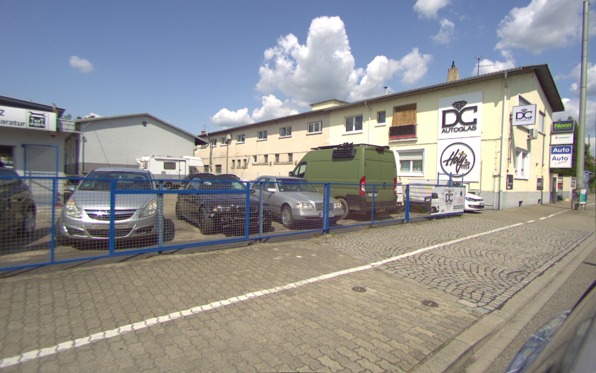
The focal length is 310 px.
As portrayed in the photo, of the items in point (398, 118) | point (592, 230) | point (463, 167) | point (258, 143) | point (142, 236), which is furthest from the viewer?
point (258, 143)

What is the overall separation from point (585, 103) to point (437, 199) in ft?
48.8

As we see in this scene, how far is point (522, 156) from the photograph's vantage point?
61.0 feet

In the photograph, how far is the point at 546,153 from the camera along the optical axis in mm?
22090

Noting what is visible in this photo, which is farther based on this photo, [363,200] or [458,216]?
[458,216]

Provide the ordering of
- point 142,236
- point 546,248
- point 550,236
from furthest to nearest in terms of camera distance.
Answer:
1. point 550,236
2. point 546,248
3. point 142,236

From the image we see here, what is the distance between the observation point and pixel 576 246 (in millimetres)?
7536

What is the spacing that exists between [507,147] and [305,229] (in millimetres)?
14358

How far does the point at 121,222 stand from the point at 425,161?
19017 millimetres

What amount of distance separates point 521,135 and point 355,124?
10.9 m

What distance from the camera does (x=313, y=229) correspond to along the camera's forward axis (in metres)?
8.25

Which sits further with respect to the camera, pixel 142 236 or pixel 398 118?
pixel 398 118

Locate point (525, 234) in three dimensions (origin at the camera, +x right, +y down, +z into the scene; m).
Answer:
(6.62, 1.41, 8.81)

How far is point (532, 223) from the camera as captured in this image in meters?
11.5

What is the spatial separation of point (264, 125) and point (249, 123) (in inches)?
90.1

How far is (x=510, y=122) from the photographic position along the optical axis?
16.6 m

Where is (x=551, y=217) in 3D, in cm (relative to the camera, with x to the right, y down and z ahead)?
(1148, 150, 1377)

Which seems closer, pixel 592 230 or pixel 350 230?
pixel 350 230

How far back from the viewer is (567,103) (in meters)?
23.2

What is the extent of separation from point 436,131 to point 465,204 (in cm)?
780

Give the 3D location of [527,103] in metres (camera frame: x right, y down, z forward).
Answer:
(12.20, -4.01, 16.13)

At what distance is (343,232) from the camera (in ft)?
26.2

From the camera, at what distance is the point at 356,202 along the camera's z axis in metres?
8.44
